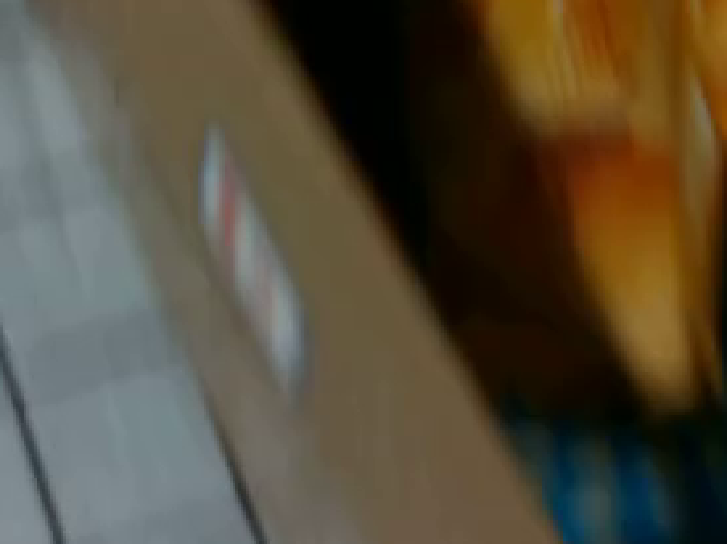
The nearer to the camera, of pixel (51, 88) and pixel (596, 297), is pixel (596, 297).
Pixel (14, 479) sits 329 mm from the camera.
The estimated depth of pixel (530, 22) from the camera is 261 mm.
Between pixel (297, 231) and pixel (128, 104), the lens is nearest to pixel (297, 231).
The segment joining pixel (14, 479) and pixel (128, 104) has a length of 93 mm.
Pixel (530, 22) lies at a distance from pixel (51, 88) of about 148 mm.
As the crow flies, pixel (297, 231) to pixel (273, 373) is 50 mm.
The camera is separated from pixel (273, 373) by 252 mm.
